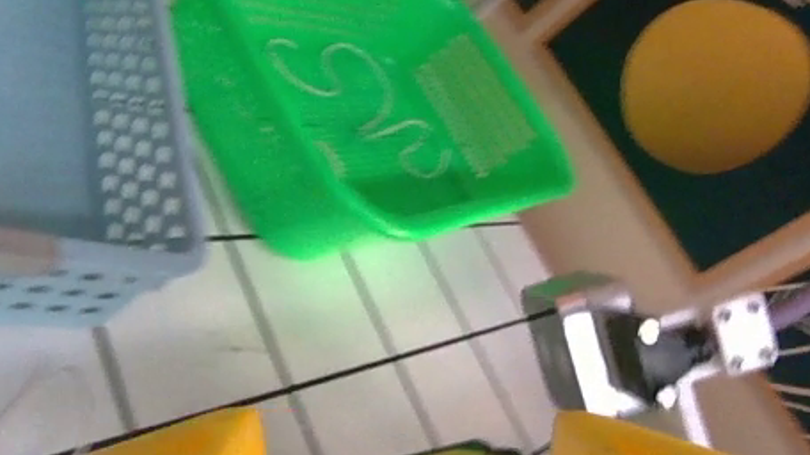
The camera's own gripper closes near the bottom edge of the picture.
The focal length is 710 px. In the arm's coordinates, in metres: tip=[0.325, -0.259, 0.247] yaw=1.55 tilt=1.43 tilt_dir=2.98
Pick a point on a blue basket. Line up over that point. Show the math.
Blue basket: pixel (52, 207)
Where the gripper would land: below the image
Gap right in the image ≈ -0.034 m
Gap up in the image ≈ 0.218 m
Image right, in the arm's axes = (cos(yaw), sin(yaw)) = (cos(1.55), sin(1.55)) = (0.021, 1.000)
Image up, in the arm's axes = (-sin(yaw), cos(yaw)) = (-1.000, 0.021)
Move = gap right × image right + gap up × image up = -0.034 × (0.021, 1.000) + 0.218 × (-1.000, 0.021) = (-0.219, -0.029) m
New position = tip + move = (0.325, -0.259) + (-0.219, -0.029) = (0.106, -0.288) m
Distance to move = √((-0.219)² + (-0.029)²) = 0.221 m
Lined up before the move (within 0.02 m)? 0.221 ≥ 0.02, so no
